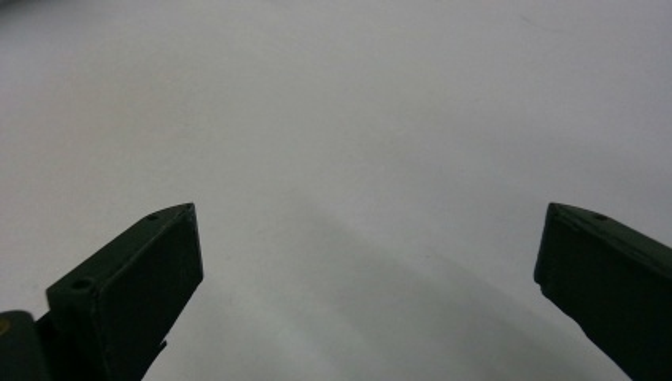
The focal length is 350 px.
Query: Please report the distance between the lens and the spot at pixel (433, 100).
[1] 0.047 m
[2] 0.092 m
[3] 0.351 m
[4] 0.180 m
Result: [4] 0.180 m
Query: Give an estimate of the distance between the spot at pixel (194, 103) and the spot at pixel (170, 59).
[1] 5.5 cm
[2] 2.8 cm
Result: [1] 5.5 cm
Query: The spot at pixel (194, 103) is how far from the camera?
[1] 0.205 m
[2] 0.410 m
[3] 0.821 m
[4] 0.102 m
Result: [1] 0.205 m
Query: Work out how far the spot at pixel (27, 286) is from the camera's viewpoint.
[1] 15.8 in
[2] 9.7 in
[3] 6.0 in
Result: [3] 6.0 in
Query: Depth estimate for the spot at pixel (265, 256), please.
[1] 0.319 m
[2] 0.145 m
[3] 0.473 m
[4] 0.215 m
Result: [2] 0.145 m
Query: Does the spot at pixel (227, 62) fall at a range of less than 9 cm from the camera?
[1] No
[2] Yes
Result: [1] No
